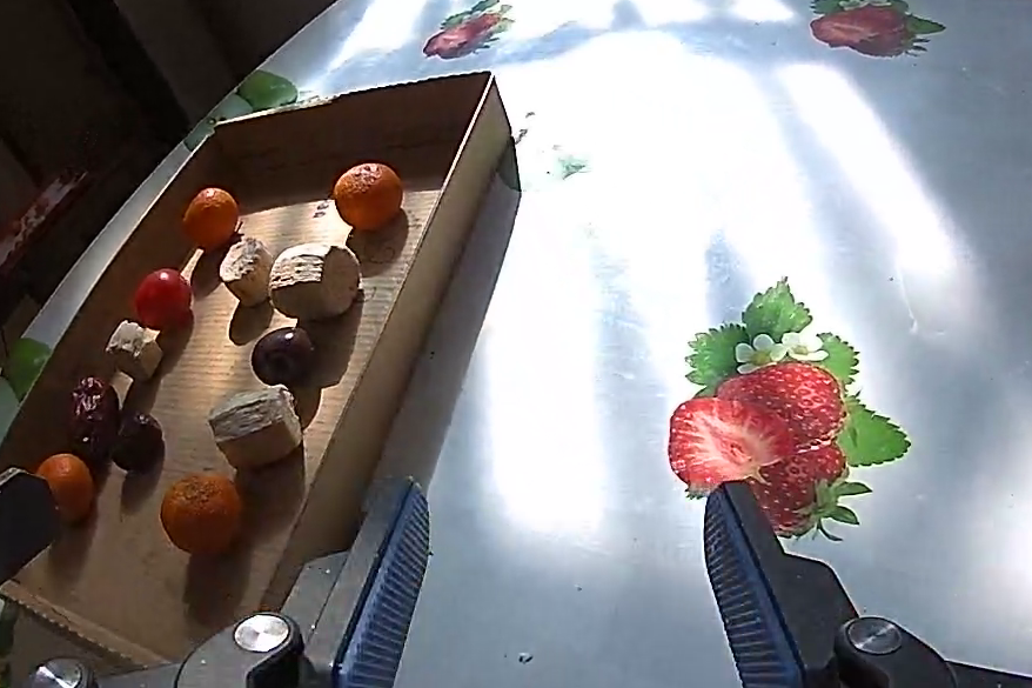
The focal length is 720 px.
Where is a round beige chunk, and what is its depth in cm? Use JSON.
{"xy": [314, 278], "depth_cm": 28.3}
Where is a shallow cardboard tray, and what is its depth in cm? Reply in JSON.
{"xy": [112, 586], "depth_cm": 24.0}
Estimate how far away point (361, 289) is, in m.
0.313
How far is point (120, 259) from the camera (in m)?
0.348
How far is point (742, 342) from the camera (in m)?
0.240
